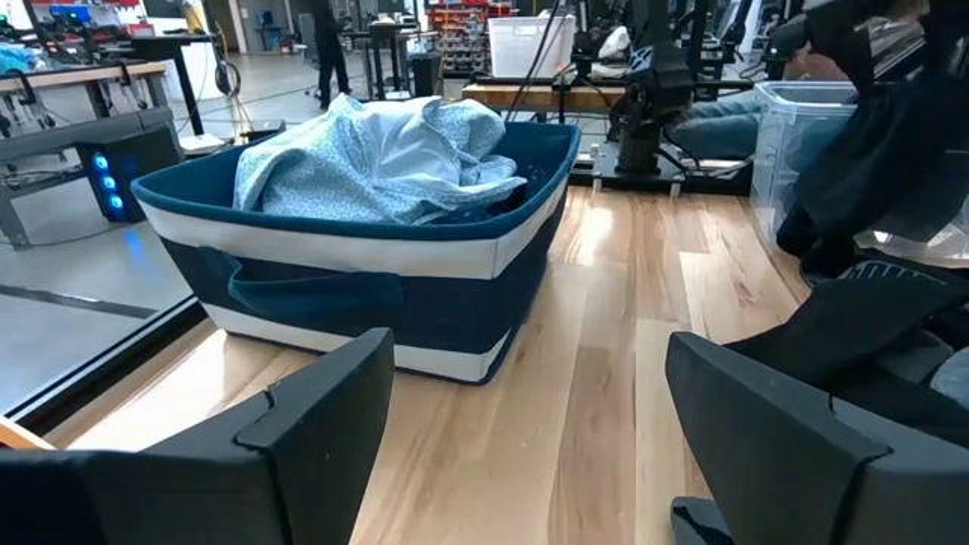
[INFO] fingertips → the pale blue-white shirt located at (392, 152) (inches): 12
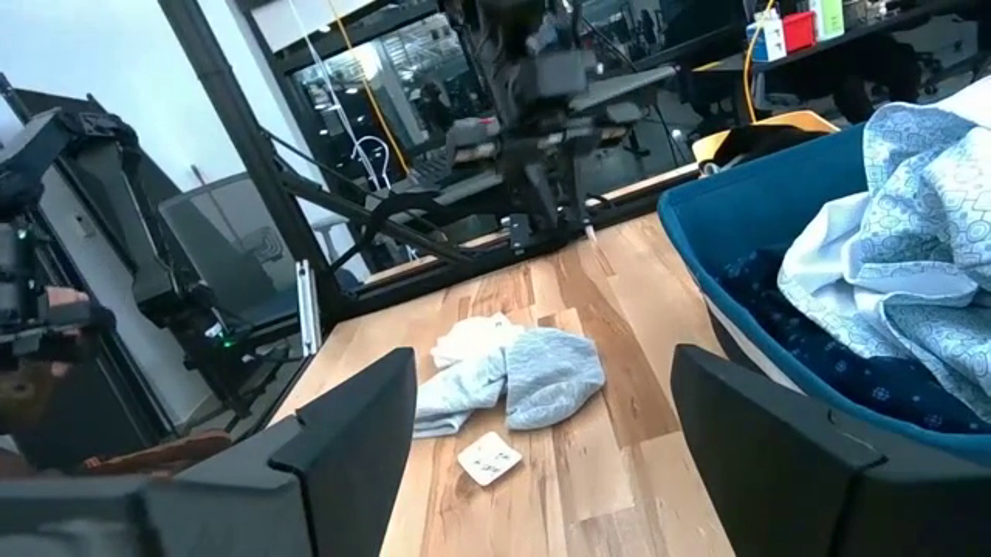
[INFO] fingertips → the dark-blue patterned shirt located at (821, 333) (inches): 7
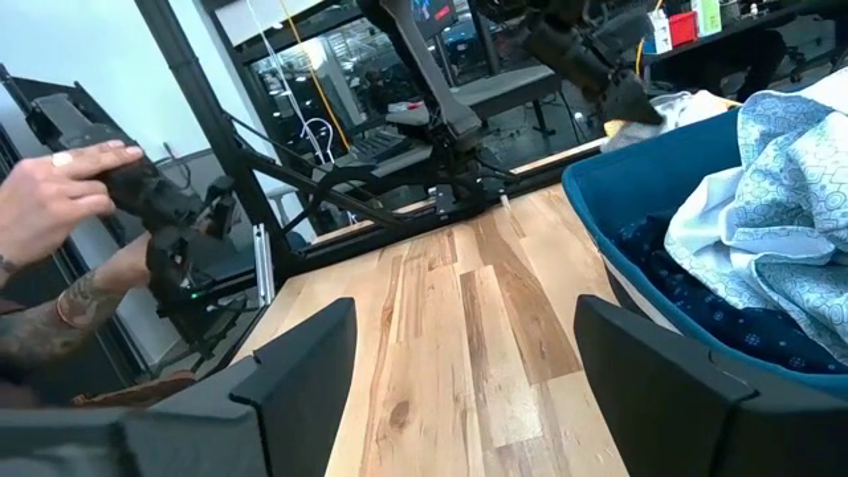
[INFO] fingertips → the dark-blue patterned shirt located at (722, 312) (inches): 6
